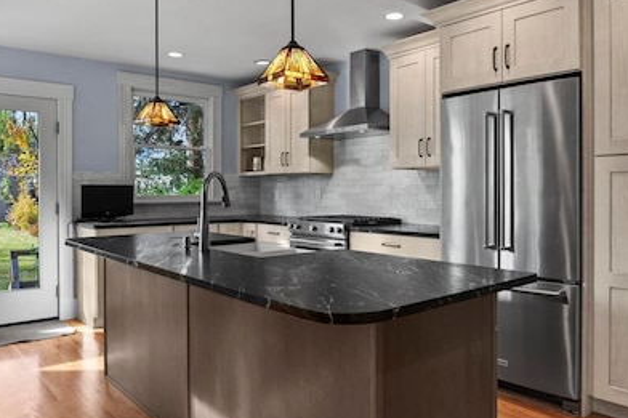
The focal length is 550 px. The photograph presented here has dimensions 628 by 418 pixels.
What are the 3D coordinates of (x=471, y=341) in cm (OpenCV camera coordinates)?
(56, 47, 192)

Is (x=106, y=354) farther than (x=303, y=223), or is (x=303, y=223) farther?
(x=303, y=223)

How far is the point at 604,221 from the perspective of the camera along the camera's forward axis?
9.23 feet

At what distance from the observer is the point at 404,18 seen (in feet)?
13.2

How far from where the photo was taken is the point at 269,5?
3.86 metres

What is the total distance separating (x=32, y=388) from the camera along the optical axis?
3499mm

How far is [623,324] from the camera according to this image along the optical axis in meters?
2.76

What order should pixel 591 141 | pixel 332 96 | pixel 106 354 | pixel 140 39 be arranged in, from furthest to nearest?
pixel 332 96
pixel 140 39
pixel 106 354
pixel 591 141

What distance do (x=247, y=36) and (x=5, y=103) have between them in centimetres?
224

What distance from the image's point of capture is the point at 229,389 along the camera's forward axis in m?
2.27

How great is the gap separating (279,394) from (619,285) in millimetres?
1896

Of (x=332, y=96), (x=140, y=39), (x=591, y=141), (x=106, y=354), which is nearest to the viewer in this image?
(x=591, y=141)

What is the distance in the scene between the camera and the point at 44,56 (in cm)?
514

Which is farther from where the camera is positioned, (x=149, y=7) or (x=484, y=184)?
(x=149, y=7)

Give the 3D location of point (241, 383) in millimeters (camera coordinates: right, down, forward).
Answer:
(-283, 684, 2196)

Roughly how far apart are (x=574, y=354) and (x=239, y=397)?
1.82 meters

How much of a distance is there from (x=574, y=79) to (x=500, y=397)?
6.11ft

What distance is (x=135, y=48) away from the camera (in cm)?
500

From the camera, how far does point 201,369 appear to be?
249 cm

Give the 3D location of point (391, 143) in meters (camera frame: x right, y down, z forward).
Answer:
(0.62, -0.52, 4.34)

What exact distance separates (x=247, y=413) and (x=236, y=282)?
24.7 inches

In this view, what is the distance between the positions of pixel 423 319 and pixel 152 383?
1.82 m
